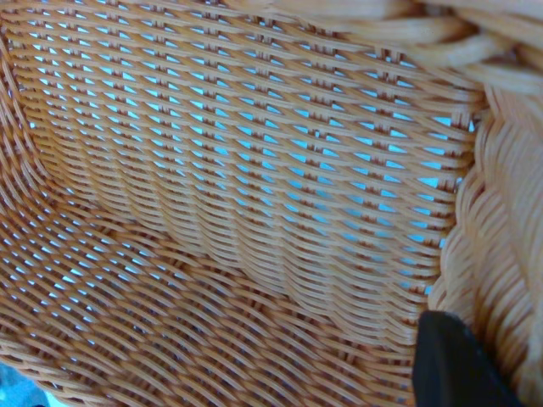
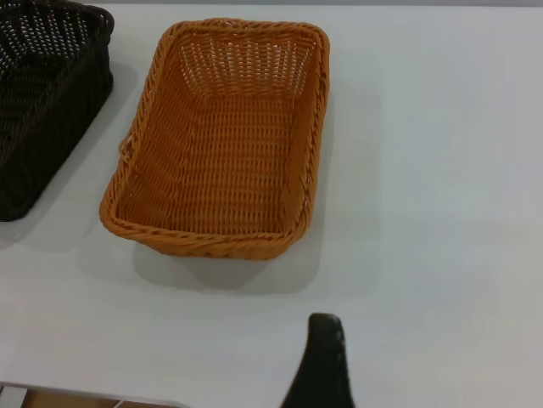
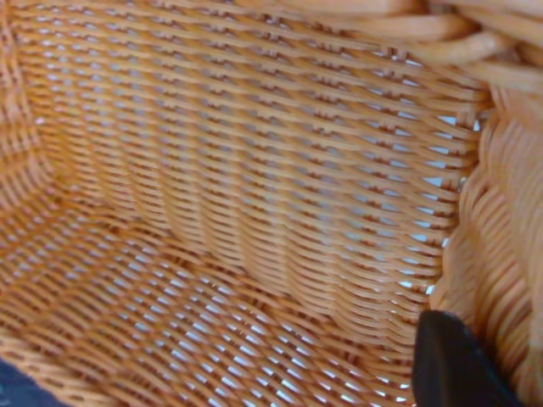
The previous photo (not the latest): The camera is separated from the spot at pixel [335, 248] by 0.534 m.
